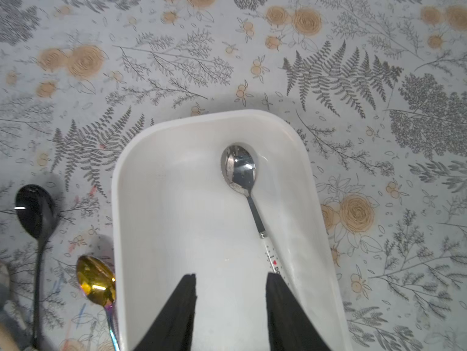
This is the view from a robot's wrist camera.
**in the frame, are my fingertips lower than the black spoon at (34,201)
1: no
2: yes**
2

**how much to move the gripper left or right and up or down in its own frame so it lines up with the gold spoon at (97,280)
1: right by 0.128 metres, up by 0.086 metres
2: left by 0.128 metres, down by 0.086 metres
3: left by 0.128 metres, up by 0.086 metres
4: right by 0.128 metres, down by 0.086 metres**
2

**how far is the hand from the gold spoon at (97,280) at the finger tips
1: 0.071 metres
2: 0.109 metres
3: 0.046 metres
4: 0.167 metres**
4

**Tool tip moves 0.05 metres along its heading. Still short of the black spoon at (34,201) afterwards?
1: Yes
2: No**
1

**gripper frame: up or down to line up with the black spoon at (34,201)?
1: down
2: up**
1

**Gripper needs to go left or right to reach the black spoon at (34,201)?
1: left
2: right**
1

